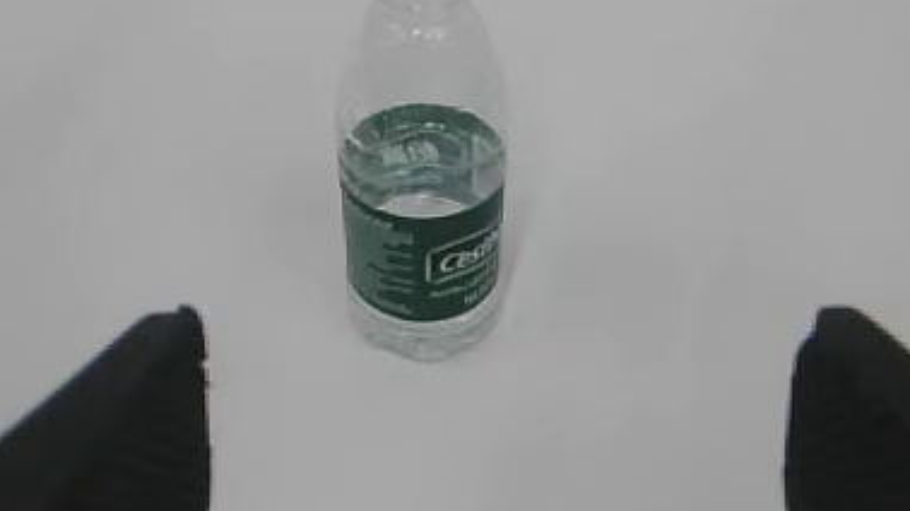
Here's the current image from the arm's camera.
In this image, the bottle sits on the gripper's left.
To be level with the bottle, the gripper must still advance 0.25 metres.
